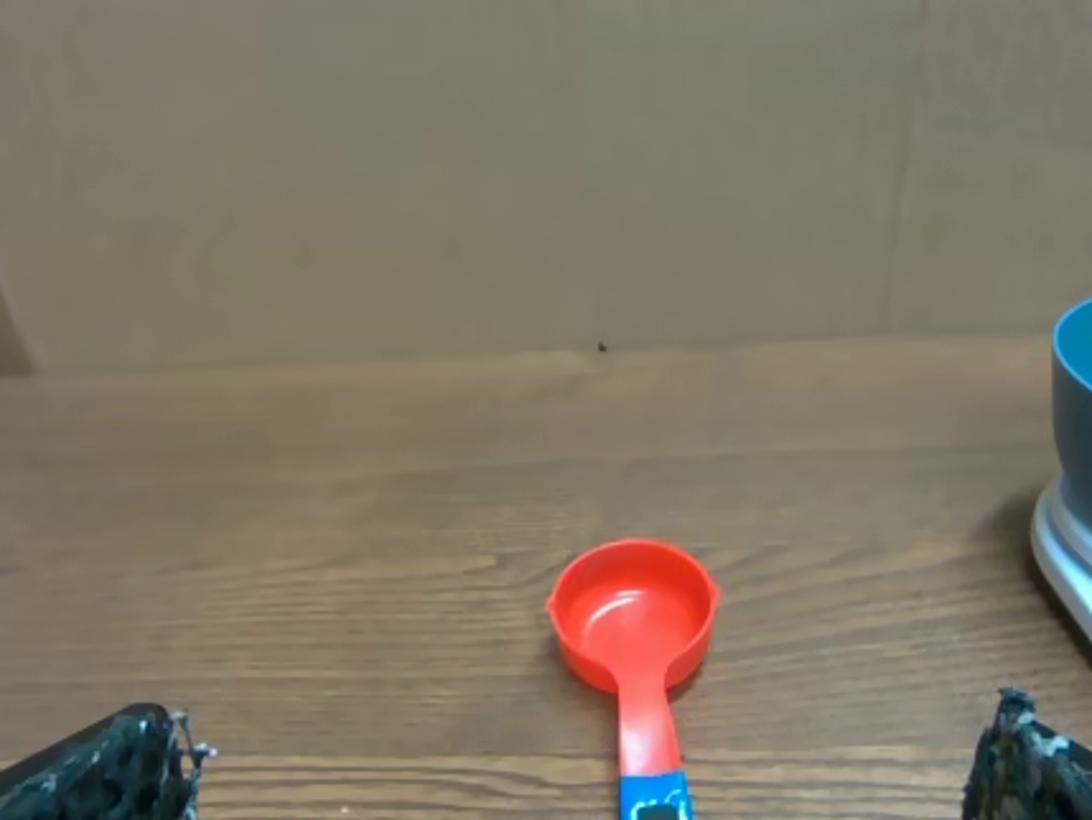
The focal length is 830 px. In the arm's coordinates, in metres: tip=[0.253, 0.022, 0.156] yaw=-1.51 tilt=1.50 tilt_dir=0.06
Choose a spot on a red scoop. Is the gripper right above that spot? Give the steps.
Red scoop: at (632, 597)
Spot straight below the gripper: below the image
Gap right in the image ≈ 0.010 m
Gap up in the image ≈ 0.205 m
Image right, in the arm's axes = (cos(yaw), sin(yaw)) = (cos(-1.51), sin(-1.51)) = (0.061, -0.998)
Image up, in the arm's axes = (-sin(yaw), cos(yaw)) = (0.998, 0.061)
Move = gap right · image right + gap up · image up = 0.010 · (0.061, -0.998) + 0.205 · (0.998, 0.061) = (0.205, 0.003) m
Goal = tip + move = (0.253, 0.022) + (0.205, 0.003) = (0.458, 0.025) m
Distance to move = √(0.205² + 0.003²) = 0.205 m
Lined up (within 0.02 m)? 0.205 ≥ 0.02, so no
